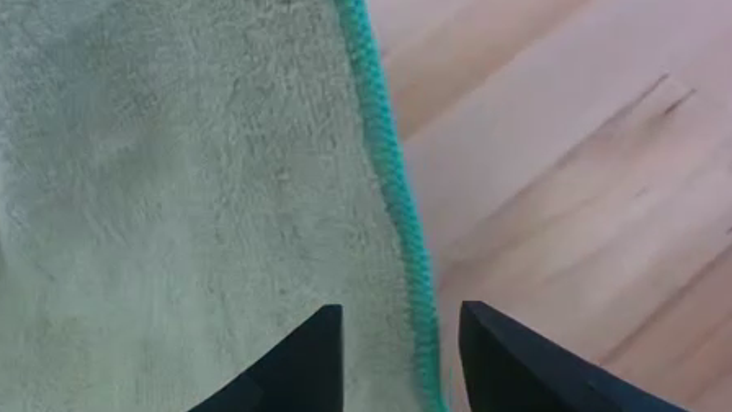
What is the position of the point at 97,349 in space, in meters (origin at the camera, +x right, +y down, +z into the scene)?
(-0.093, 0.049, 0.177)

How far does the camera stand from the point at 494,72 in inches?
8.02

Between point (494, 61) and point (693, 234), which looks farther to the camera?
point (494, 61)

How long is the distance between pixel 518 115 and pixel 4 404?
20.8 cm

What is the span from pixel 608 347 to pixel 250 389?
116 millimetres

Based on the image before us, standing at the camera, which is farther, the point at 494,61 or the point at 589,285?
the point at 494,61

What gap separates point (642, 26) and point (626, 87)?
2.9 centimetres

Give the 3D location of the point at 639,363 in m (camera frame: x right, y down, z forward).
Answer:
(0.074, 0.043, 0.143)

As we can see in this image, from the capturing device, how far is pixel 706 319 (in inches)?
5.71

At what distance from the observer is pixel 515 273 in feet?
0.53

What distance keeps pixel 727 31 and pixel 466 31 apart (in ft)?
0.30

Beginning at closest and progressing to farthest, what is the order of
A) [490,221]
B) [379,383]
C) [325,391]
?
[325,391], [379,383], [490,221]

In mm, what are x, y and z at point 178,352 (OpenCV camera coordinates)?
(-61, 48, 169)

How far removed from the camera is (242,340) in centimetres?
16.6

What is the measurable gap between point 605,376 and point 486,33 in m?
0.17

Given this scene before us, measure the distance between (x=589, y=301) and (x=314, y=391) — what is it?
4.33 inches

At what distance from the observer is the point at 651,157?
0.567 ft

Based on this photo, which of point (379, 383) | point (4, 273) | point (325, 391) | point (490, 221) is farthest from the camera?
point (4, 273)

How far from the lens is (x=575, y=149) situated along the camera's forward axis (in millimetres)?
180

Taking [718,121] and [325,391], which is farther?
[718,121]

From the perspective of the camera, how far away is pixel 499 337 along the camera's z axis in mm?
86

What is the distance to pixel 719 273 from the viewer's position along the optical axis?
0.15 m

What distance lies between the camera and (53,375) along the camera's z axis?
0.580ft
